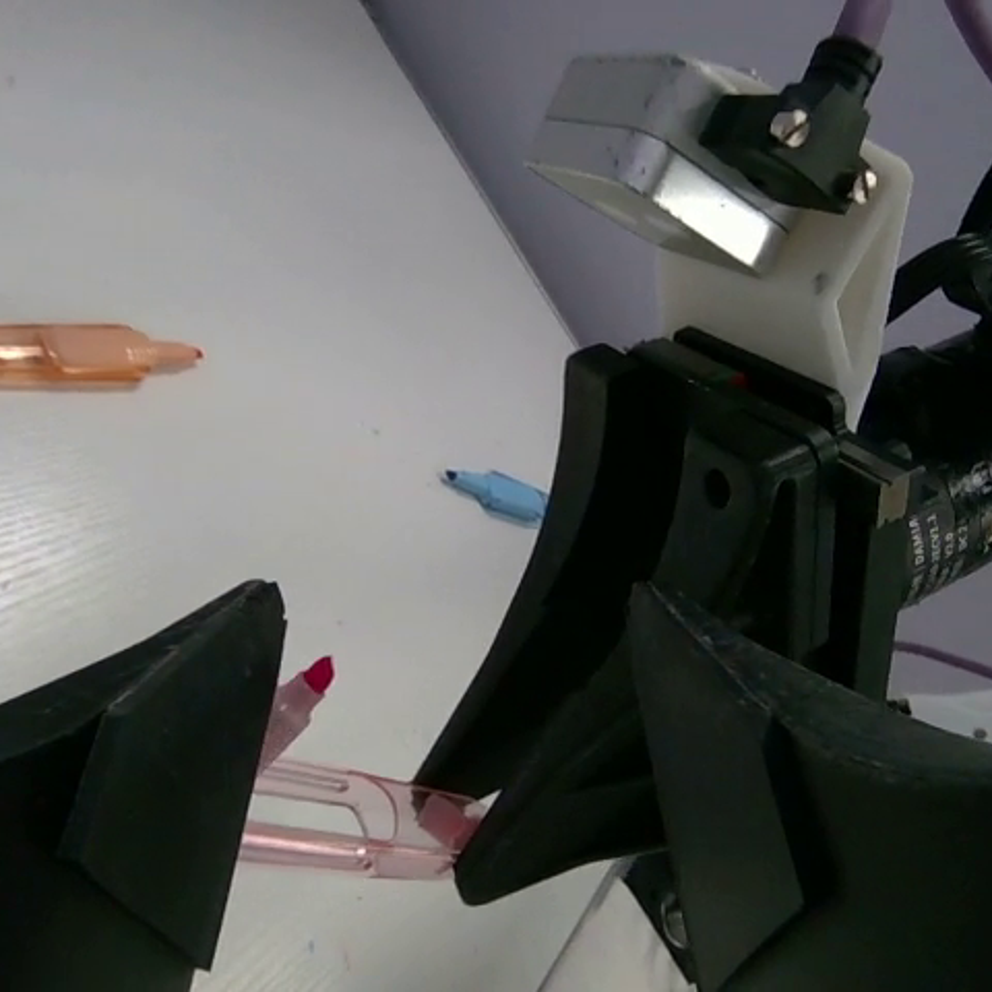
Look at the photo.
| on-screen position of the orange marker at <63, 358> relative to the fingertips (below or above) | above |
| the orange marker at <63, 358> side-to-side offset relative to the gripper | left: 17.0 cm |
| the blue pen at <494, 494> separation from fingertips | 36.1 cm |
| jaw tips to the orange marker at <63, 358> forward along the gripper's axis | 17.9 cm |
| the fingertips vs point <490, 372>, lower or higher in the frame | lower |
